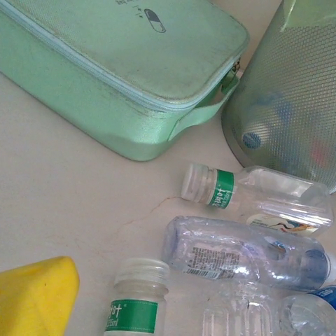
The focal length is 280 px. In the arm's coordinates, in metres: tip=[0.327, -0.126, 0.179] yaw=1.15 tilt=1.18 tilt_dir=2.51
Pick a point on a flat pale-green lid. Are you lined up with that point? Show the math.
Flat pale-green lid: at (125, 70)
Spot straight below the gripper: (134, 324)
Offset right in the picture ≈ -0.050 m
Offset up in the picture ≈ 0.186 m
Picture right, in the arm's axes = (cos(yaw), sin(yaw)) = (cos(1.15), sin(1.15)) = (0.408, 0.913)
Picture up, in the arm's axes = (-sin(yaw), cos(yaw)) = (-0.913, 0.408)
Move = offset right · picture right + offset up · picture up = -0.050 · (0.408, 0.913) + 0.186 · (-0.913, 0.408) = (-0.190, 0.030) m
Target = tip + move = (0.327, -0.126) + (-0.190, 0.030) = (0.137, -0.096) m
Distance to move = √((-0.190)² + 0.030²) = 0.192 m
Lined up (within 0.02 m)? 0.192 ≥ 0.02, so no
